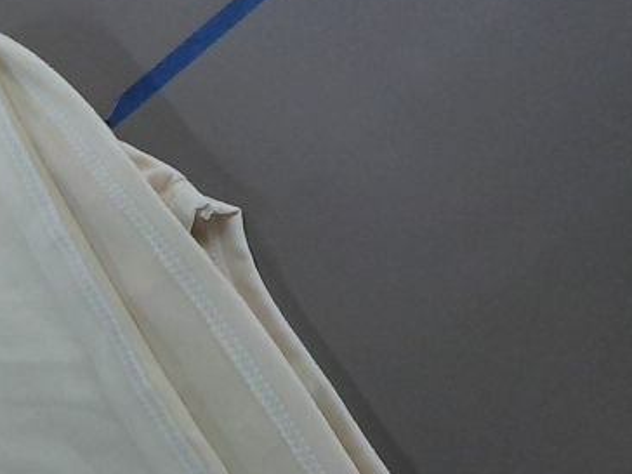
The surface at (566, 362) is at a depth of 0.28 m.
Relative to the camera, the surface at (332, 158) sits at a depth of 0.32 m.
The distance between the lens and the surface at (483, 414) is 0.29 m.
By my estimate, the surface at (243, 264) is 0.32 m from the camera.
